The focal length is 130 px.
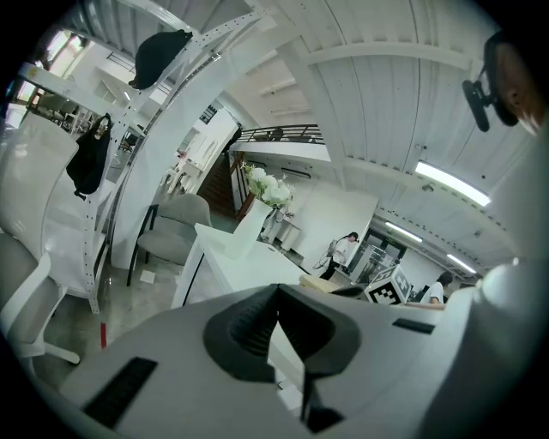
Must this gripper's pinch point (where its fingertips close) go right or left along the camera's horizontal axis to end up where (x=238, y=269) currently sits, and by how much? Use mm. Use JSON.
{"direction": "left", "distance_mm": 129}

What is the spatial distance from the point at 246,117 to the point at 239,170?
2.778 meters

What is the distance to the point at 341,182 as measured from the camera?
316.6 cm

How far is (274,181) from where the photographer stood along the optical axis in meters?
0.436

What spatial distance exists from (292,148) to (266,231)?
257.7 centimetres

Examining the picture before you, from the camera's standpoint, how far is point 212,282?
1246mm

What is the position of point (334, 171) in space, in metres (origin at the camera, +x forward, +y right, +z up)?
(3.171, 1.609, 1.300)

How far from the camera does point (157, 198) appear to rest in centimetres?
235.8

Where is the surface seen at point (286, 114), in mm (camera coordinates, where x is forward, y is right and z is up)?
(4146, 461, 4025)

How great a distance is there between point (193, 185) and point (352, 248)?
12.781ft

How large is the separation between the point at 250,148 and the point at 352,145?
12.774 feet

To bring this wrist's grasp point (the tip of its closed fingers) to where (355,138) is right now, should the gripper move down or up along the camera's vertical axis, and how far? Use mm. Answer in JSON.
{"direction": "up", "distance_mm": 1492}

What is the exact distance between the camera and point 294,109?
3716 millimetres

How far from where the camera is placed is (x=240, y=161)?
4816 millimetres

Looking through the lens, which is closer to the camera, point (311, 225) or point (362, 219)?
point (362, 219)

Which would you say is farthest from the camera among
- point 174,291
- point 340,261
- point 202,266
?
point 340,261

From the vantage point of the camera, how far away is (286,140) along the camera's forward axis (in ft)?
13.332

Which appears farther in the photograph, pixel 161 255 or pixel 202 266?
pixel 202 266

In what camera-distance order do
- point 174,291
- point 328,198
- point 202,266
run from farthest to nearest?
point 328,198 > point 202,266 > point 174,291

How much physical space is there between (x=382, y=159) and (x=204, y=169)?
3.635m

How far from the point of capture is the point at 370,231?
13.703ft

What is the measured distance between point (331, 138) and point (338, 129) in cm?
20.9

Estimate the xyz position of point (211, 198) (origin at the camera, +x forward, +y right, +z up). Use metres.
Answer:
(3.418, -1.788, 0.593)

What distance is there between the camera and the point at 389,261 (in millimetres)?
3530

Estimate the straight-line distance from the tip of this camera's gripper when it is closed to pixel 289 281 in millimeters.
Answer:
485

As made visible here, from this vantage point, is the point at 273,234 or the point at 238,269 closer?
the point at 238,269

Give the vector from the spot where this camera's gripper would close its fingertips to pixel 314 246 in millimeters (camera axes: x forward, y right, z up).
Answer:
(3363, 1090, -701)
